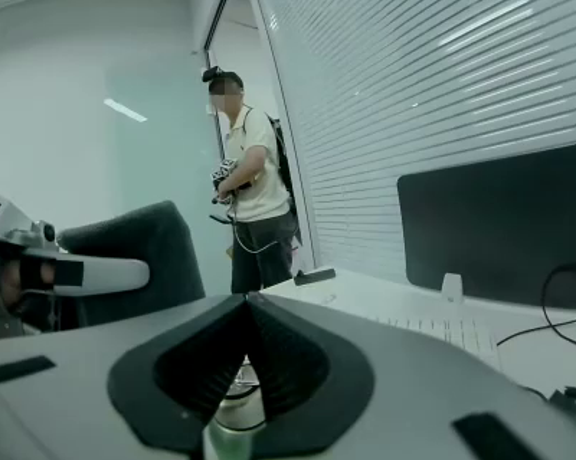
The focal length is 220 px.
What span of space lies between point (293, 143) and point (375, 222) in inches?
15.93

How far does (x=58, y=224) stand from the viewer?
1.089m

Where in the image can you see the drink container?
(235, 391)

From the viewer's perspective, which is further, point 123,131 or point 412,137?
point 123,131

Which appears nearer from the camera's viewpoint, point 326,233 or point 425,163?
point 425,163

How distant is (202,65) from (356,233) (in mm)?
1808

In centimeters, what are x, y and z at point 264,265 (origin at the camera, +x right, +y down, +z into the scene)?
(-12.6, 19.4, 119.7)

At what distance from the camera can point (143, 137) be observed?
4.242 feet

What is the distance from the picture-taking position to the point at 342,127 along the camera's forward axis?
1.907ft

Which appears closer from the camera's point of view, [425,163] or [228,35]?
[425,163]

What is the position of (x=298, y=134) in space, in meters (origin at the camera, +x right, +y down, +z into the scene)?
(0.047, -0.342, 0.742)

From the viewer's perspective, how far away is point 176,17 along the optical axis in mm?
1236

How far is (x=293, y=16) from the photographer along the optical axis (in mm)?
556

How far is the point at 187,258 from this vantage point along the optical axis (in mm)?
179

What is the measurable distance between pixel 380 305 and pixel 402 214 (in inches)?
7.58

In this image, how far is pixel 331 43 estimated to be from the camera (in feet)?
1.631

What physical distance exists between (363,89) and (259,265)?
3.217 feet

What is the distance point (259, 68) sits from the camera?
6.535 feet
